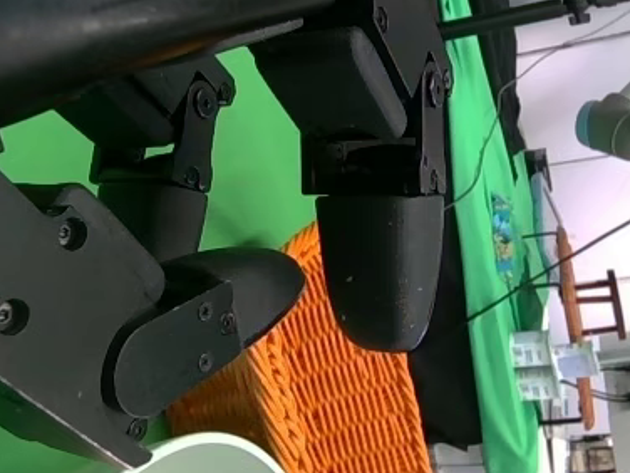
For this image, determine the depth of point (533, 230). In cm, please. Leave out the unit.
151.2
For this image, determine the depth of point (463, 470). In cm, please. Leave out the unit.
101.7
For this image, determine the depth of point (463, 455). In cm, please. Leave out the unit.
100.6
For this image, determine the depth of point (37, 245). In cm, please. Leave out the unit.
8.1
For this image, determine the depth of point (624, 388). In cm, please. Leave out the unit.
141.7
